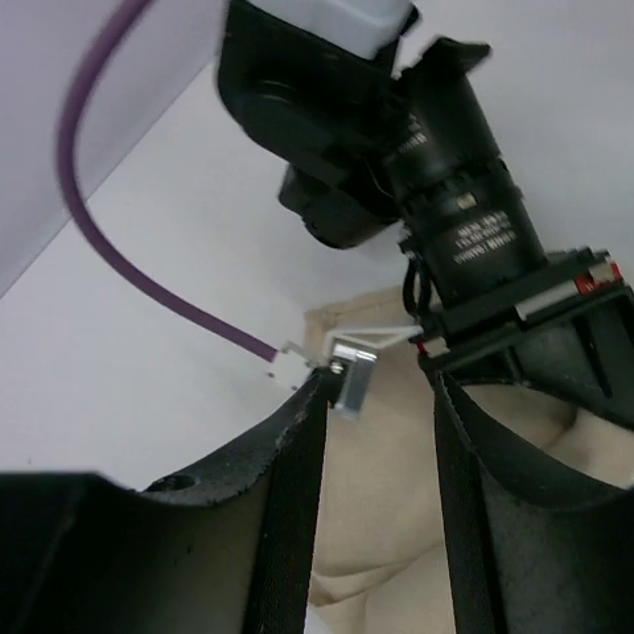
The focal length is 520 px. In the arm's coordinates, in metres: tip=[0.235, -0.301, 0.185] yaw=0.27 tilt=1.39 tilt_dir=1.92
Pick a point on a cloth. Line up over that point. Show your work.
Cloth: pixel (379, 580)
Going straight down, the gripper lands at: (492, 487)
Error right in the image ≈ -0.068 m
Error up in the image ≈ -0.047 m
Image right, in the arm's axes = (cos(yaw), sin(yaw)) = (cos(0.27), sin(0.27)) = (0.964, 0.267)
Image up, in the arm's axes = (-sin(yaw), cos(yaw)) = (-0.267, 0.964)
Move = error right × image right + error up × image up = -0.068 × (0.964, 0.267) + (-0.047) × (-0.267, 0.964) = (-0.053, -0.063) m
Goal = tip + move = (0.235, -0.301) + (-0.053, -0.063) = (0.182, -0.364) m
Distance to move = √((-0.053)² + (-0.063)²) = 0.082 m
Already lined up (within 0.02 m)? 0.082 ≥ 0.02, so no
